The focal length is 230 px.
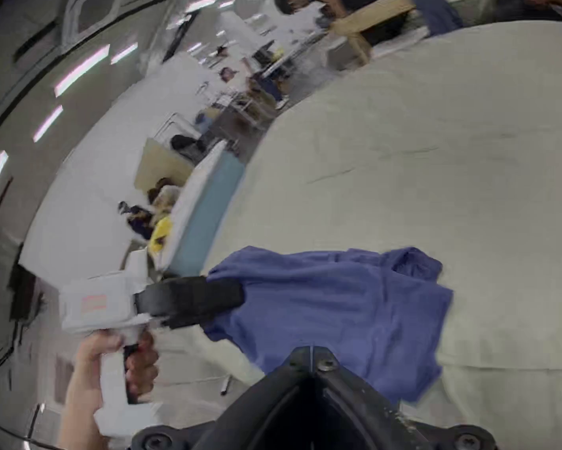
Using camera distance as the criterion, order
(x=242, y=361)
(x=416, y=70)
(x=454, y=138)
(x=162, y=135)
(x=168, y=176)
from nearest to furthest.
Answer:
1. (x=454, y=138)
2. (x=242, y=361)
3. (x=416, y=70)
4. (x=168, y=176)
5. (x=162, y=135)

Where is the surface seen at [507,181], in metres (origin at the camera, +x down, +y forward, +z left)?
(-0.072, 0.192, -0.297)

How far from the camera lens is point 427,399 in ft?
0.491

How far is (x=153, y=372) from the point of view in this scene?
20.6 cm

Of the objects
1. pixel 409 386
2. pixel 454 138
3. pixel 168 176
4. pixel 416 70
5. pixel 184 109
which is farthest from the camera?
pixel 184 109

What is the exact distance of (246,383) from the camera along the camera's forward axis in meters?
0.375

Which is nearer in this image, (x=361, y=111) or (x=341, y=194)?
(x=341, y=194)

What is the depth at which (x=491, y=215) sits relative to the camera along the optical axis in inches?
7.73

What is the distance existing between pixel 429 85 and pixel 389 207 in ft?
1.261

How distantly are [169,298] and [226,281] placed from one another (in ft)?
0.241

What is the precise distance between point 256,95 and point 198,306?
4350mm

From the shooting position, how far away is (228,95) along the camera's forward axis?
3286 millimetres

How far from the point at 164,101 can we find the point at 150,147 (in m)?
2.662

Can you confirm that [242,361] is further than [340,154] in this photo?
No

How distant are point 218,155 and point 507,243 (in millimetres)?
957

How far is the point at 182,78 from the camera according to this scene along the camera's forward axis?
4.929m

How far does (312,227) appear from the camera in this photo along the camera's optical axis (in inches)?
17.64

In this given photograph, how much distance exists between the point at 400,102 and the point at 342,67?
1745 millimetres

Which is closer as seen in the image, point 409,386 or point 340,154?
point 409,386

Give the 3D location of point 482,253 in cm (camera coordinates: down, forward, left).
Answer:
(2.6, 18.7, -23.2)

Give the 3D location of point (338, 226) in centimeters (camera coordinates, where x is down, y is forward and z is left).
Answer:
(0.2, 39.6, -10.3)

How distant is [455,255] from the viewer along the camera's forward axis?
214 millimetres

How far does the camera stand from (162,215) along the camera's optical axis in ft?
9.187
